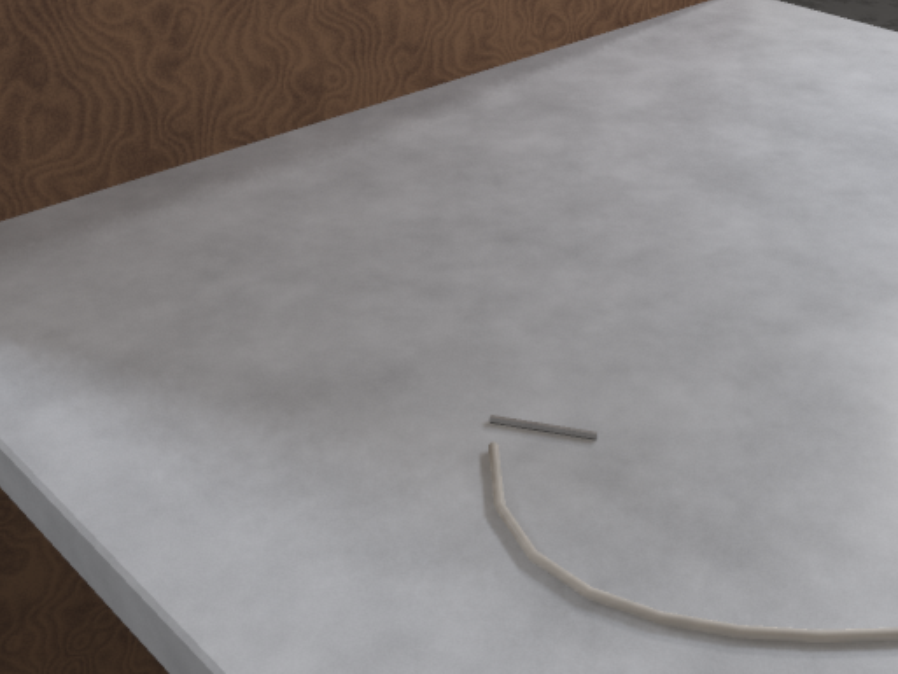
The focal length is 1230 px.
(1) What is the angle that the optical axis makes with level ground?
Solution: 32°
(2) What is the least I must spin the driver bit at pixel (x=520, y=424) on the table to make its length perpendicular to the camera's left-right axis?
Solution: 73°
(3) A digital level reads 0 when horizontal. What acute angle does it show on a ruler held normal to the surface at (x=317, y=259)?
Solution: 90°
